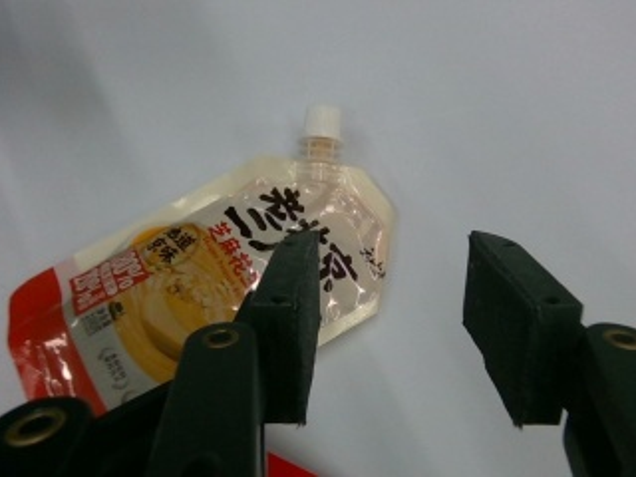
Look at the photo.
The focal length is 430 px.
distance from camera to the surface at column 448, row 50? Reply in plain English.
Answer: From the viewpoint of this photo, the surface at column 448, row 50 is 25.0 cm away.
What's the camera depth reading for the surface at column 140, row 82? Reply in plain English.
Answer: The surface at column 140, row 82 has a depth from the camera of 23.6 cm.
How much distance lies between the spouted sauce pouch at pixel column 205, row 289 and the surface at column 273, row 301, point to point? Reply in plain English.
Answer: From the spouted sauce pouch at pixel column 205, row 289 to the surface at column 273, row 301 it is 10.9 cm.
Tell me the distance from the viewpoint to the spouted sauce pouch at pixel column 205, row 289. Reply in plain English.
Answer: The spouted sauce pouch at pixel column 205, row 289 lies at roughly 17.5 cm from the camera.
I want to know how far the surface at column 372, row 456 is from the camera. Reply in plain English.
Answer: From the viewpoint of this photo, the surface at column 372, row 456 is 16.8 cm away.
dist the surface at column 243, row 273 to the surface at column 326, row 156? Reply in plain English.
Answer: The distance from the surface at column 243, row 273 to the surface at column 326, row 156 is 6.6 cm.
